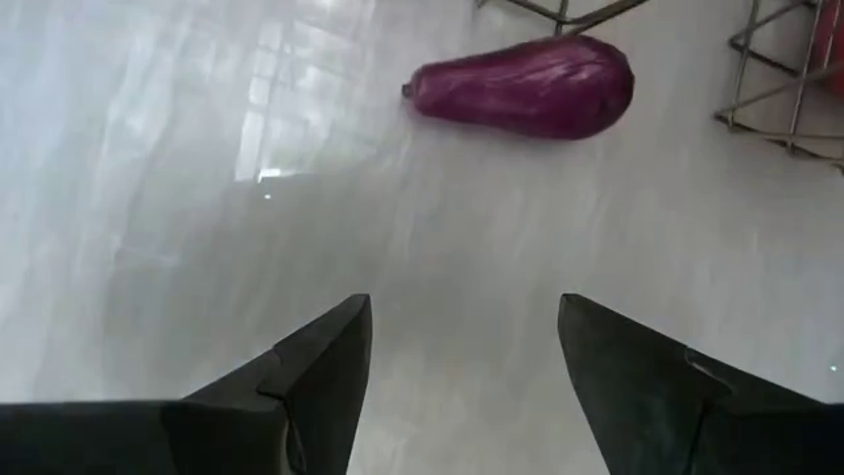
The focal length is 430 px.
- How far ahead of the fingertips is the dark purple eggplant, measured along the gripper's pointing direction (cm)? Tell me briefly.
- Around 1.3 centimetres forward.
- Vertical misalignment, gripper frame, to the dark purple eggplant: how much and which way (cm)? Answer in a sentence.
- Nudge it 5.5 centimetres up.
